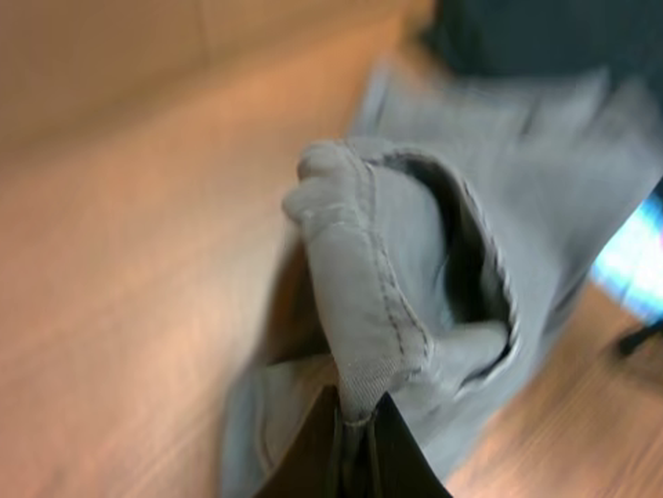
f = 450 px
Depth to the surface at (415, 85), please. roughly 483 millimetres
What is the true 3D distance from the surface at (651, 327) to the surface at (415, 85)? roughly 341 millimetres
If I'm looking through this camera, how far away is the surface at (187, 44)? roughly 418 millimetres
Looking at this photo, would you say the surface at (372, 125) is nearer to the camera than the surface at (651, 327)? Answer yes or no. no
I need to know: is the surface at (623, 62) over 200 millimetres from the camera? Answer yes or no. yes
Where along the depth axis is the surface at (442, 21), counting from the camera? roughly 504 millimetres
The surface at (145, 109) — depth? roughly 435 millimetres
